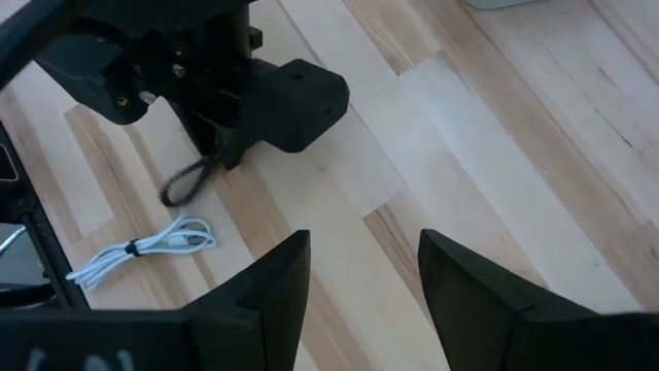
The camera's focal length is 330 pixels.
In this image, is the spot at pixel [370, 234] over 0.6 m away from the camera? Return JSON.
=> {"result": false}
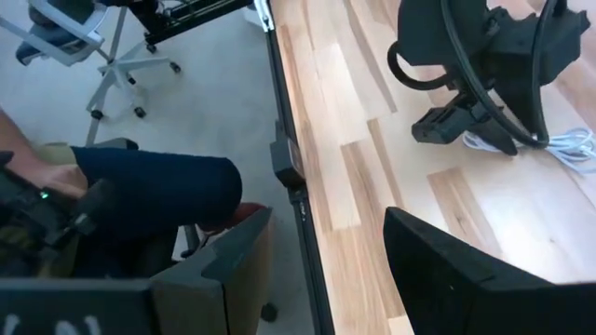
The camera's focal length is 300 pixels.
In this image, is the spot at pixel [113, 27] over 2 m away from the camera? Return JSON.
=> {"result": true}
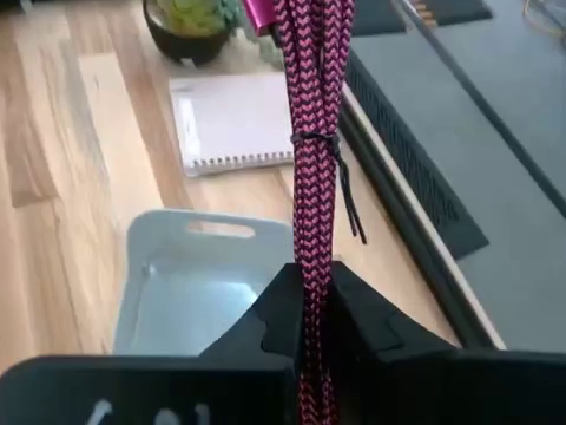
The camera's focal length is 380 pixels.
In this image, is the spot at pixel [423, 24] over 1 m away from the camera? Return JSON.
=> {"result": true}
